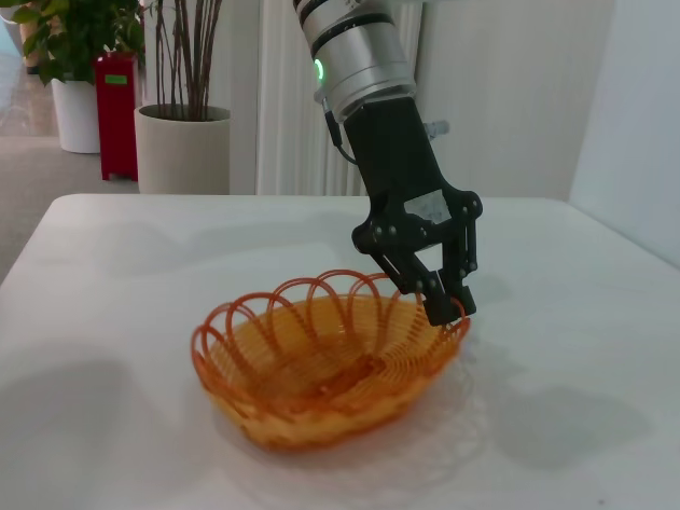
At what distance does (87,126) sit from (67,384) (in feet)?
11.397

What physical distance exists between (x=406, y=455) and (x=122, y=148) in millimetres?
3276

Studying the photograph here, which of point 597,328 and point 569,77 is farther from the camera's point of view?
point 569,77

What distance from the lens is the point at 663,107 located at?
66.3 cm

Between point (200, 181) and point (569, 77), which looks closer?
point (569, 77)

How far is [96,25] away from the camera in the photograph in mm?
3406

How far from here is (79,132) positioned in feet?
11.728

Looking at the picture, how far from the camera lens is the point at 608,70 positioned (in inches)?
29.53

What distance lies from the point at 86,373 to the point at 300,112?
1768 millimetres

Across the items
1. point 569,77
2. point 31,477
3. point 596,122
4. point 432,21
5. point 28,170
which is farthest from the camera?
point 28,170

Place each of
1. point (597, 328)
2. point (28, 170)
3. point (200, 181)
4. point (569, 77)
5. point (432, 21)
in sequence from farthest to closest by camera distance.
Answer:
point (28, 170) → point (200, 181) → point (432, 21) → point (569, 77) → point (597, 328)

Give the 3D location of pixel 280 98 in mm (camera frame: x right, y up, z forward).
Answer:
(-185, 490, 2051)

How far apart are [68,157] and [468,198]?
11.793ft

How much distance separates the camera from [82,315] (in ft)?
1.526

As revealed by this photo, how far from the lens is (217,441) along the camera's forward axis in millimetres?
346

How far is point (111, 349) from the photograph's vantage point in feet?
1.392

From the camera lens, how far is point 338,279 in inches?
21.62

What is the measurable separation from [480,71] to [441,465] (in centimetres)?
136.1

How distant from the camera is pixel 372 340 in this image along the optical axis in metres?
0.438

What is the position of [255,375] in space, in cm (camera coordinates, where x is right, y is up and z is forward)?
(-5.1, -7.3, 39.6)

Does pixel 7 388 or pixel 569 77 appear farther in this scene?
pixel 569 77

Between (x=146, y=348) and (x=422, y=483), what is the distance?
0.203 m

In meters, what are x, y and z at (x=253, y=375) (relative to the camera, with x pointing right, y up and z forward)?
(-0.052, -0.073, 0.395)
